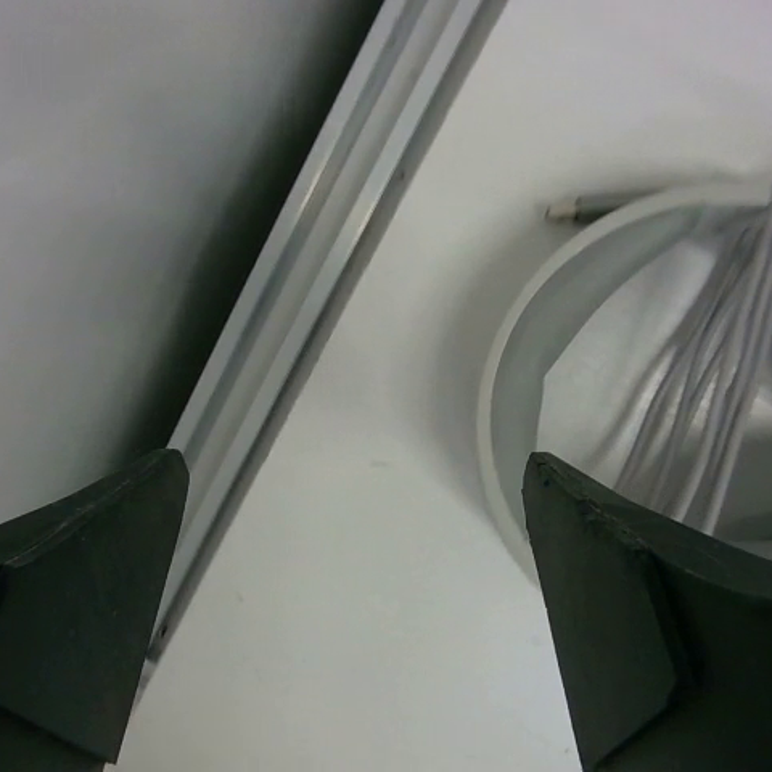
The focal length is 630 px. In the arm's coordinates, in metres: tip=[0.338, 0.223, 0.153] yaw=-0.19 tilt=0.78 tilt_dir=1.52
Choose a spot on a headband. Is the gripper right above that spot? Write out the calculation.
Headband: at (509, 386)
Going straight down, the gripper lands at: (409, 393)
Gap right in the picture: about 0.046 m
Gap up in the picture: about 0.003 m
Picture right, in the arm's axes = (cos(yaw), sin(yaw)) = (cos(-0.19), sin(-0.19)) = (0.982, -0.189)
Picture up, in the arm's axes = (-sin(yaw), cos(yaw)) = (0.189, 0.982)
Move = gap right * picture right + gap up * picture up = 0.046 * (0.982, -0.189) + 0.003 * (0.189, 0.982) = (0.046, -0.006) m
New position = tip + move = (0.338, 0.223) + (0.046, -0.006) = (0.384, 0.217) m
Distance to move = sqrt(0.046^2 + (-0.006)^2) = 0.046 m
Lined up (within 0.02 m)? 0.046 >= 0.02, so no
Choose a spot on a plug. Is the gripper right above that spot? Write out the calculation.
Plug: at (576, 209)
Going straight down, the gripper lands at: (409, 393)
Gap right in the picture: about 0.072 m
Gap up in the picture: about 0.080 m
Picture right, in the arm's axes = (cos(yaw), sin(yaw)) = (cos(-0.19), sin(-0.19)) = (0.982, -0.189)
Picture up, in the arm's axes = (-sin(yaw), cos(yaw)) = (0.189, 0.982)
Move = gap right * picture right + gap up * picture up = 0.072 * (0.982, -0.189) + 0.080 * (0.189, 0.982) = (0.086, 0.065) m
New position = tip + move = (0.338, 0.223) + (0.086, 0.065) = (0.424, 0.288) m
Distance to move = sqrt(0.086^2 + 0.065^2) = 0.108 m
Lined up (within 0.02 m)? 0.108 >= 0.02, so no
